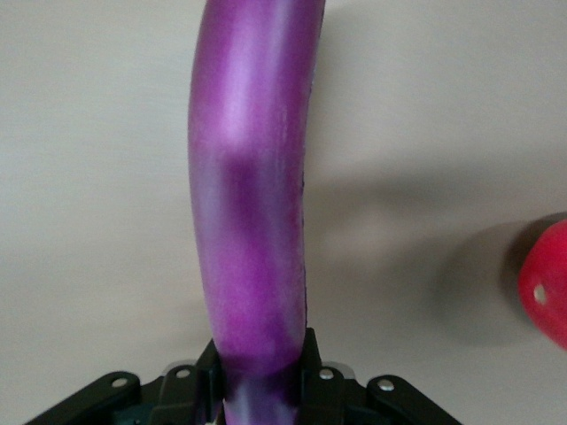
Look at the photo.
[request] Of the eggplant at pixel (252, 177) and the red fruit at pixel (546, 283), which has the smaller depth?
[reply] The eggplant
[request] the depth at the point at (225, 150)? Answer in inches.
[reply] 3.5 in
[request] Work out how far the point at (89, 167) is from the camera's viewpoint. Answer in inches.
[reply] 8.2 in
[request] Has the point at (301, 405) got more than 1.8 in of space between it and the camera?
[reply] Yes
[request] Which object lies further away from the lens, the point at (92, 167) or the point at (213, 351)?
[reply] The point at (92, 167)
